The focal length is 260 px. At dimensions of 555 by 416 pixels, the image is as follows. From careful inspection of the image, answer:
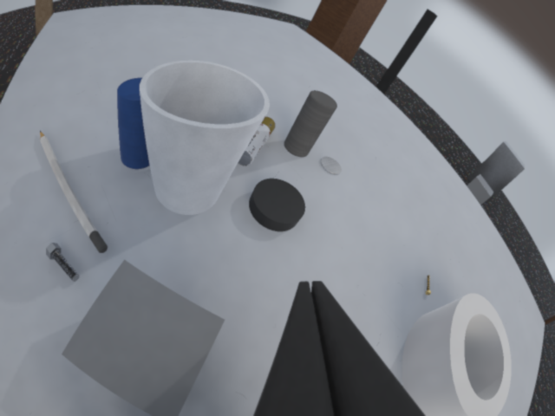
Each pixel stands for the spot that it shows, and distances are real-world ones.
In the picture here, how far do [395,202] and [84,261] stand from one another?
30.3cm

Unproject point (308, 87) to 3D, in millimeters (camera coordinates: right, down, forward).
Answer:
(49, -192, 383)

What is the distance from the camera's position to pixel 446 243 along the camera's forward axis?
280 mm

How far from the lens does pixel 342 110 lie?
37.9cm

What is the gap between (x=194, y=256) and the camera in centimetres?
16.2

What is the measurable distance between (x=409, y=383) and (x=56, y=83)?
1.490 feet

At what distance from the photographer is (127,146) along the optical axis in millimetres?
162

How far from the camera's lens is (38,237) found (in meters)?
0.12

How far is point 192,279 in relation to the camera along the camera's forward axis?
152 millimetres

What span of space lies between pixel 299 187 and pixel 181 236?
0.380ft

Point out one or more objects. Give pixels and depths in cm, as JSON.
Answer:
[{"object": "bolt", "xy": [61, 261], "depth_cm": 11.5}, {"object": "battery", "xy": [257, 141], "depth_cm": 22.6}, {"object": "cylinder", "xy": [131, 126], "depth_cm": 14.8}, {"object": "cup", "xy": [194, 146], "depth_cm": 11.7}, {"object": "cap", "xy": [277, 204], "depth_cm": 19.7}, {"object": "block", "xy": [144, 341], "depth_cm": 8.1}]

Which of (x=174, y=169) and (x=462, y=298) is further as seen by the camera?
(x=462, y=298)

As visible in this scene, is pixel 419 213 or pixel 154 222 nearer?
pixel 154 222

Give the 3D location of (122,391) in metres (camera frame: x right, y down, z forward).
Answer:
(-0.056, 0.067, 0.066)

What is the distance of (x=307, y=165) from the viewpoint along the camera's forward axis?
260 mm

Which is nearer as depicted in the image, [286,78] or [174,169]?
[174,169]

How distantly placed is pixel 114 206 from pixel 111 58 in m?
0.25

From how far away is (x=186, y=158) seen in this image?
124 millimetres
